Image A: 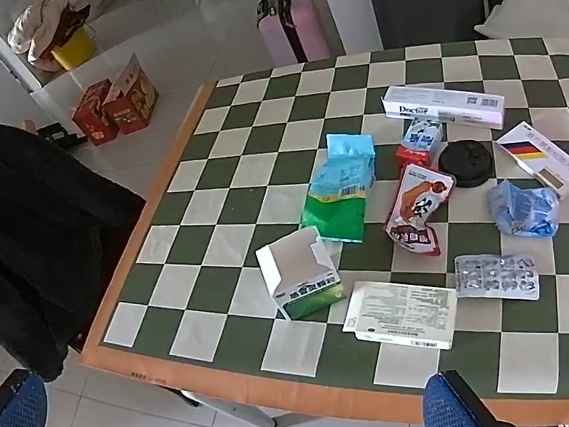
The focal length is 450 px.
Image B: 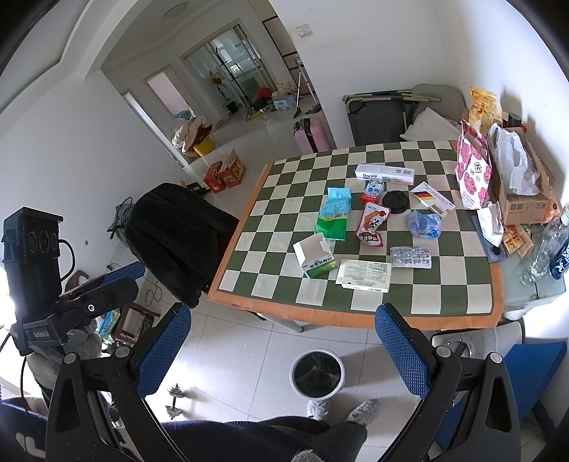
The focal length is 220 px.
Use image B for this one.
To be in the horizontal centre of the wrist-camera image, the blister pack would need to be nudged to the left.
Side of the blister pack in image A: right.
